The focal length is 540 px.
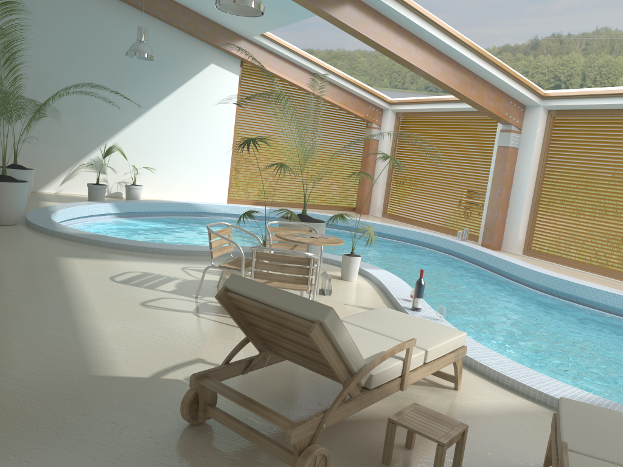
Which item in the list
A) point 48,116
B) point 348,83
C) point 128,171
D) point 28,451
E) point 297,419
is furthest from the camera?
point 348,83

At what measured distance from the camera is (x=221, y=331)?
4.51 m

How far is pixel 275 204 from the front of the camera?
14.9 metres

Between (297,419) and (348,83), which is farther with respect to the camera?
(348,83)

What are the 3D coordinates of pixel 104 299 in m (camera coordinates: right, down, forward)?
(-1.91, 0.61, 4.97)

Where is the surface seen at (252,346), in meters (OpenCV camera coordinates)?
(-0.47, 0.89, 4.25)

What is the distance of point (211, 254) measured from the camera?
528 centimetres

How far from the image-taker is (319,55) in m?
20.6

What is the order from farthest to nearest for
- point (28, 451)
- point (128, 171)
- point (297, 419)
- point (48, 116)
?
point (128, 171), point (48, 116), point (297, 419), point (28, 451)

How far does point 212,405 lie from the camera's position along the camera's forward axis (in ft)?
9.58

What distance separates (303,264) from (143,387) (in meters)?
1.74

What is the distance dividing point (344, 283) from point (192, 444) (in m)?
4.14

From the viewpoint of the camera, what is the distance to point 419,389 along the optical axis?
12.5ft

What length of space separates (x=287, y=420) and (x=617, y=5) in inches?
727

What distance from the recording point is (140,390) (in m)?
3.29

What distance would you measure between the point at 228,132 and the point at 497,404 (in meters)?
11.2

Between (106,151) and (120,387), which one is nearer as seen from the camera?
(120,387)

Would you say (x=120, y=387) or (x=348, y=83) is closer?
(x=120, y=387)

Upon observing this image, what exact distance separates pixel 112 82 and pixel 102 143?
1.39 meters

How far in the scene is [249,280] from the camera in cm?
280

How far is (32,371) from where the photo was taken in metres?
3.37

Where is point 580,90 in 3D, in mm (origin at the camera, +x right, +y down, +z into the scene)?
(5033, -2678, 10086)

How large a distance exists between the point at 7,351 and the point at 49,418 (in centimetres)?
101
